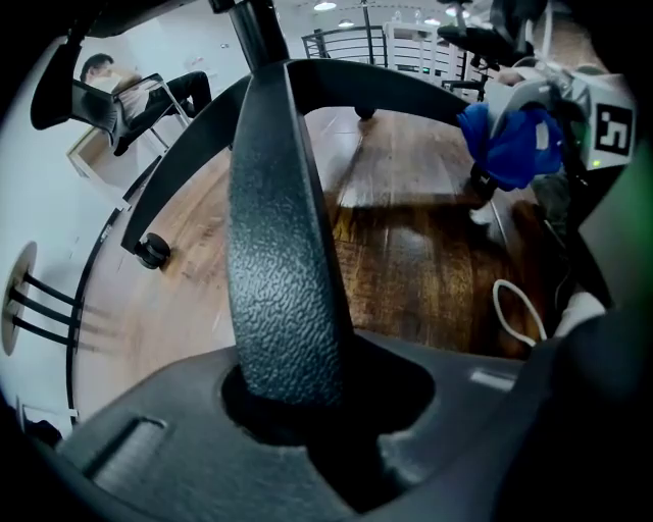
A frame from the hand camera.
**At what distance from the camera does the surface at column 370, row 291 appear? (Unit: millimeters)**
139 mm

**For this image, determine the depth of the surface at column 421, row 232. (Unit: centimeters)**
15.5 cm

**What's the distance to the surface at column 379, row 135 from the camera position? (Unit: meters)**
0.265 m

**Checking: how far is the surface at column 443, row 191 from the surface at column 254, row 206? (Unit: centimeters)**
23.7 cm

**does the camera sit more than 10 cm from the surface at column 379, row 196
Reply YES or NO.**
YES

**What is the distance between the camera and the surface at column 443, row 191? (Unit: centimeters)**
17.6 cm

